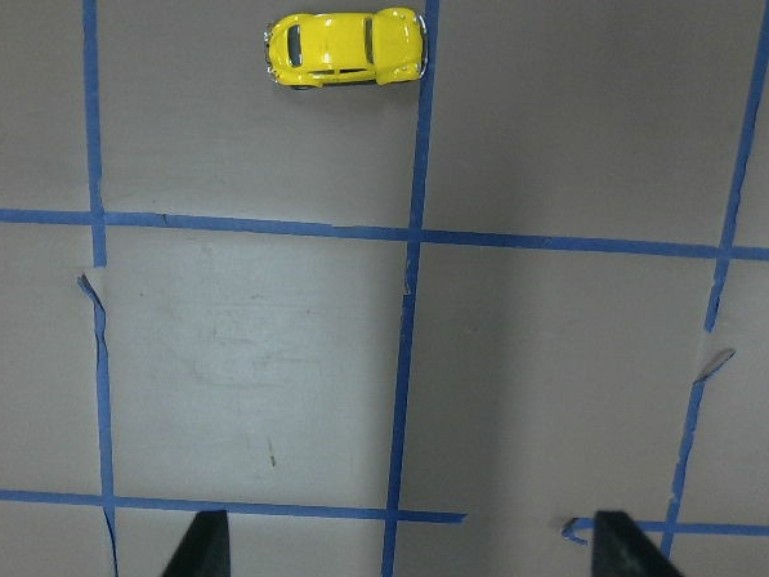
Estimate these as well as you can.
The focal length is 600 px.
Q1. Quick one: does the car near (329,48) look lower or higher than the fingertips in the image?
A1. Higher.

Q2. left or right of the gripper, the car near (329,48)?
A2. Left.

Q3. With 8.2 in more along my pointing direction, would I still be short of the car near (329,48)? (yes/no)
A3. Yes.

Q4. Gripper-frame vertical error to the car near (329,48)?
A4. 8.1 in up.

